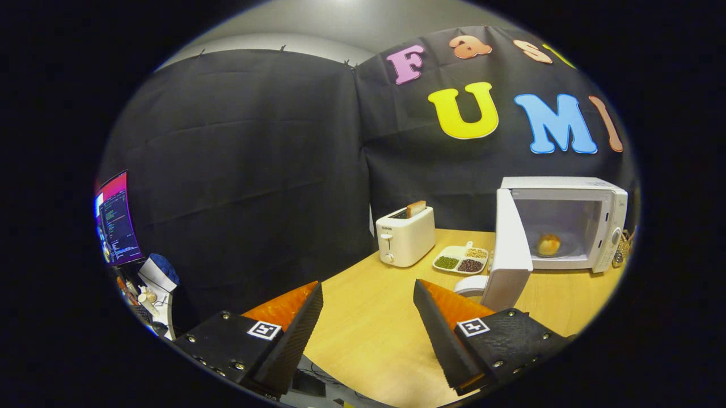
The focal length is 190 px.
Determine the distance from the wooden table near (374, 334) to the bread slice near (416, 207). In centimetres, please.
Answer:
Close to 41.0 cm.
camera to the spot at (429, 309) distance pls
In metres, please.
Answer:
Somewhere near 0.102 m.
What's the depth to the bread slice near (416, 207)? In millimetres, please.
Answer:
Looks like 546 mm.
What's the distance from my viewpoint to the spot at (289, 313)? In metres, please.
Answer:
0.089 m, roughly.
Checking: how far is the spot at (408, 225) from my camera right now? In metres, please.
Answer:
The spot at (408, 225) sits about 0.479 m away.
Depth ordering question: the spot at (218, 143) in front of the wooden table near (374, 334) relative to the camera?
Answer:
Nope
